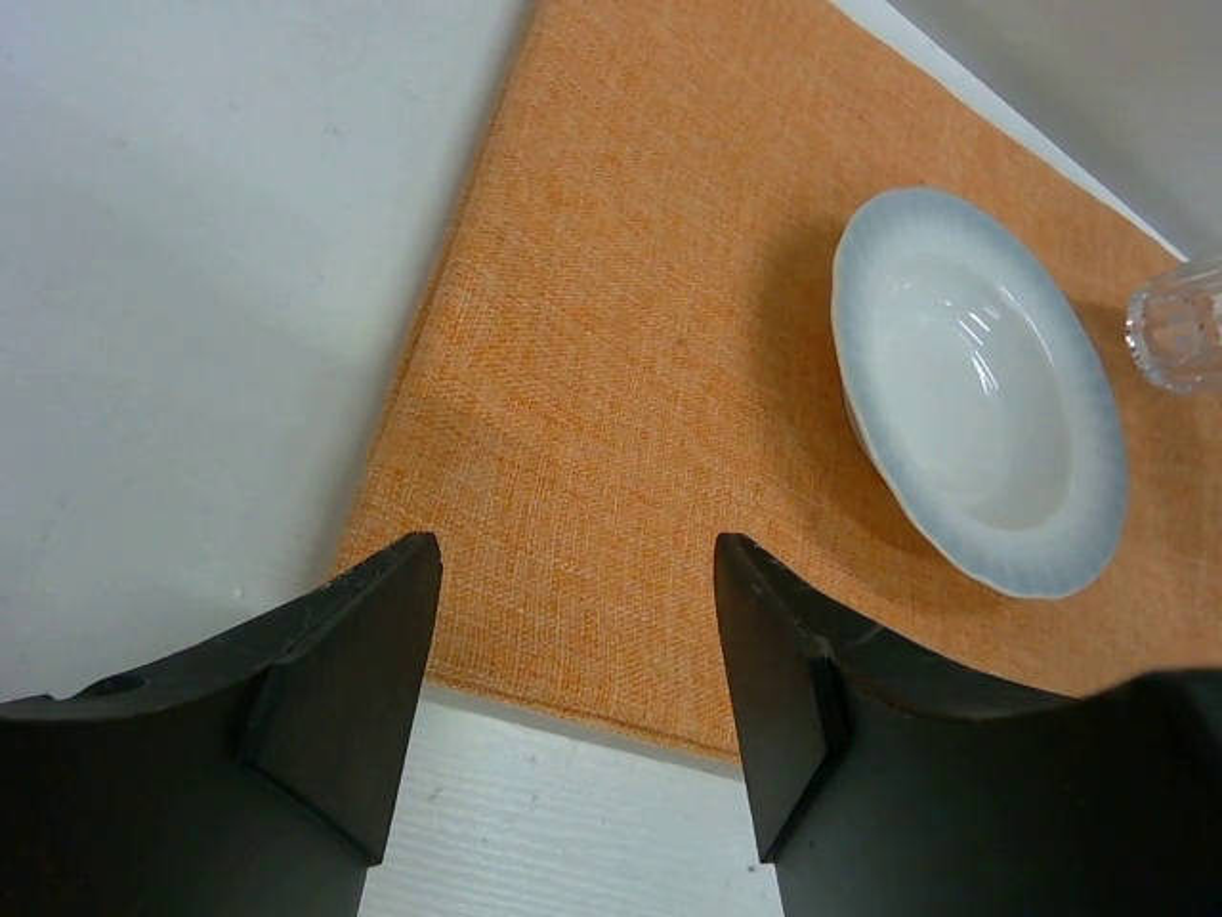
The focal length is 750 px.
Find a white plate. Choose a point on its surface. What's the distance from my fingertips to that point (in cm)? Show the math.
Where the fingertips would meet: pixel (586, 550), depth: about 14.9 cm
White plate: pixel (978, 396), depth: about 35.2 cm
Forward = object depth - fingertip depth = 35.2 - 14.9 = 20.3 cm
Right of the fingertips: about 17.7 cm
Down from the fingertips: about -5.1 cm
Straight-line distance = sqrt(forward^2 + right^2 + down^2) = sqrt(20.3^2 + 17.7^2 + (-5.1)^2) = 27.4 cm
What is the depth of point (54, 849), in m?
0.05
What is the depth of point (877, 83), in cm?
38.3
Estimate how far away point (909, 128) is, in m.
0.39
